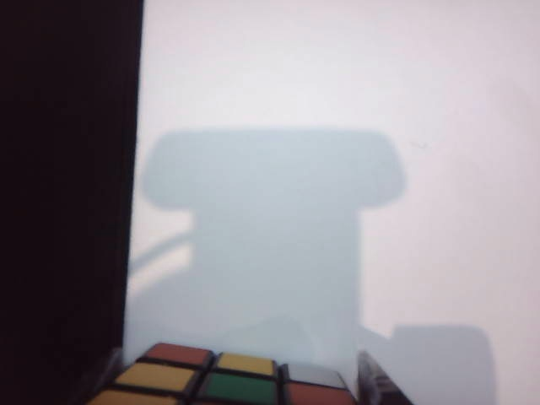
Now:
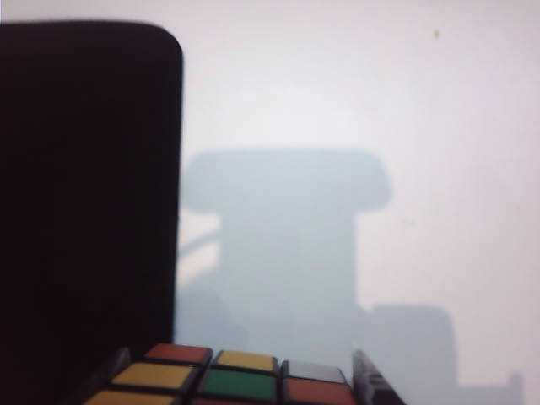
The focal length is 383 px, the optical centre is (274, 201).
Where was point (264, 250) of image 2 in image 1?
[242, 181]
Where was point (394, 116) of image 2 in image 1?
[401, 20]
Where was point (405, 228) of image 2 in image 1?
[413, 155]
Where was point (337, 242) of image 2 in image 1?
[331, 172]
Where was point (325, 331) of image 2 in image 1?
[315, 277]
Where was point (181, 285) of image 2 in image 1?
[140, 223]
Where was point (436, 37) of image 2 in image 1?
out of view
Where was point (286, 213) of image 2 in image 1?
[269, 136]
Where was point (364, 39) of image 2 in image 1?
out of view
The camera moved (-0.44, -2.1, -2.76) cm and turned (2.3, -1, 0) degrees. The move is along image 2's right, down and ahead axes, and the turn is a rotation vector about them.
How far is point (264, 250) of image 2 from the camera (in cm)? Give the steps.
Match in image 1: (242, 181)
Lens distortion: small
With the camera's turn undone = (242, 181) rotated by (-2.3, 1, 0) degrees = (249, 196)
Shift in y = 196 - 250 = -54 px
Pixels from centre = 196 - 201 = -5 px
Depth = (focal length * move down - pixels from centre * move ahead) / shift = (383 * (-2.1) - (-5) * (-2.76)) / (-54) = (-804.3 - 13.8) / (-54) = -818.1 / (-54) = 15.2 cm
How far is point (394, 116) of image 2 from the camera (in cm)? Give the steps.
Match in image 1: (401, 20)
Lens distortion: small
With the camera's turn undone = (401, 20) rotated by (-2.3, 1, 0) degrees = (406, 37)
Shift in y = 37 - 116 = -79 px
Pixels from centre = 37 - 201 = -164 px
Depth = (focal length * move down - pixels from centre * move ahead) / shift = (383 * (-2.1) - (-164) * (-2.76)) / (-79) = (-804.3 - 452.64) / (-79) = -1256.94 / (-79) = 15.9 cm
